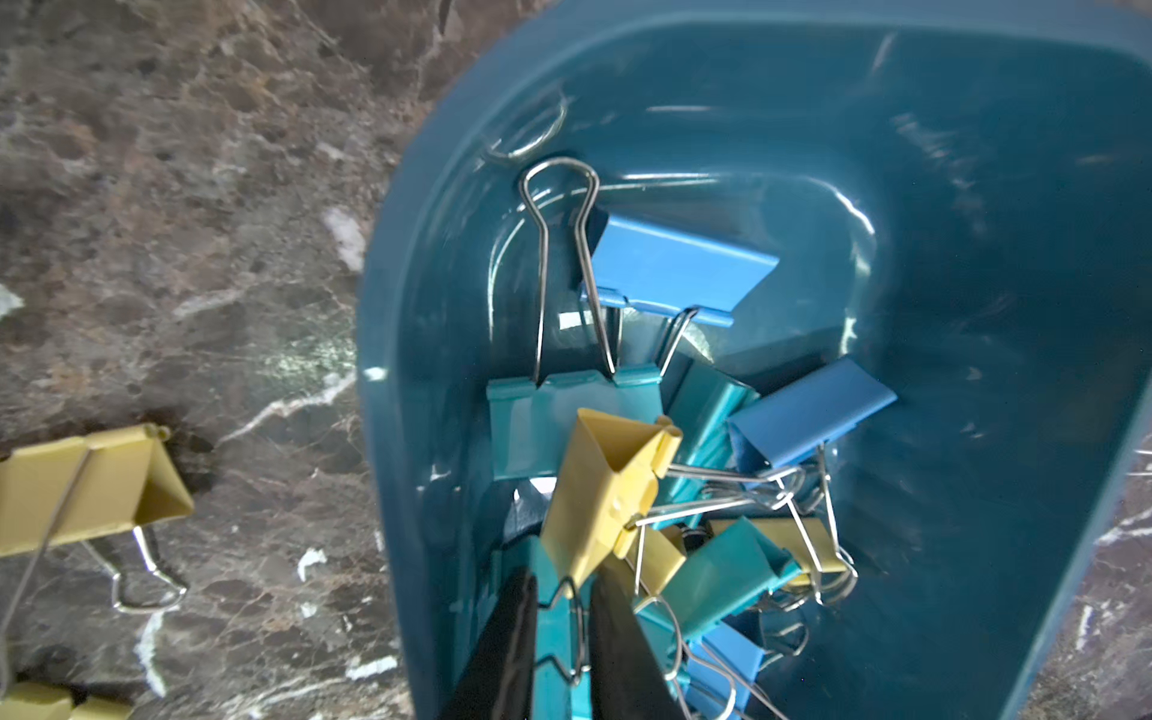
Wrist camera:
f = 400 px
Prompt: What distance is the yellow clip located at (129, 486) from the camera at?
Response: That's 10.2 centimetres.

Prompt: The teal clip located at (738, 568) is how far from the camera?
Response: Depth: 12.7 centimetres.

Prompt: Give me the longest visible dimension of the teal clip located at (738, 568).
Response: Around 3.8 centimetres long.

